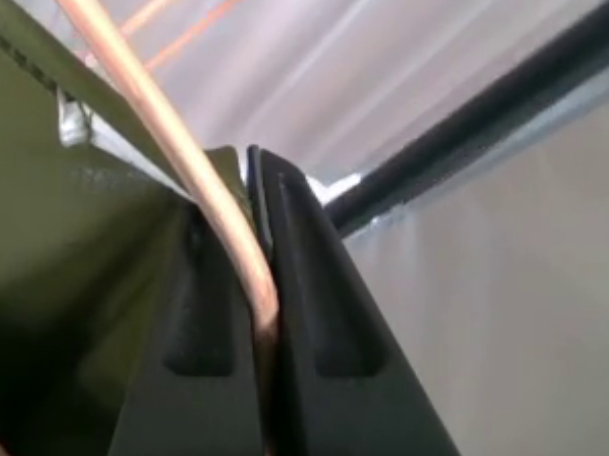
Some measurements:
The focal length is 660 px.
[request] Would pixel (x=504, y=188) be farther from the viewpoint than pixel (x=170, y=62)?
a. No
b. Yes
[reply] b
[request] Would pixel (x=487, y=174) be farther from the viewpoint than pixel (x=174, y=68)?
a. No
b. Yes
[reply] b
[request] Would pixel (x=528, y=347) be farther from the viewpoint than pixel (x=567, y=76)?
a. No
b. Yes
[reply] b
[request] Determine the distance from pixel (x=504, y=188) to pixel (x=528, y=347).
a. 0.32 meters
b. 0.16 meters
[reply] a
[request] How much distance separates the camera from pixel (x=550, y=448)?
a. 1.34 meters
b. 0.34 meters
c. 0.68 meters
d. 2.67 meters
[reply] a
